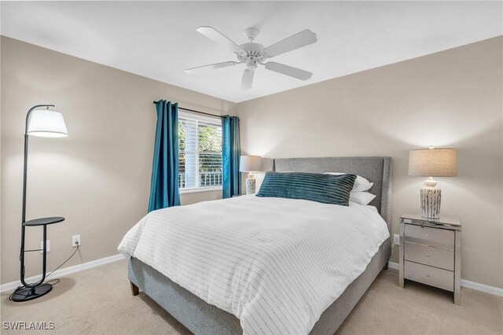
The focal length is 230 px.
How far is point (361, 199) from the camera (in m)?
2.684
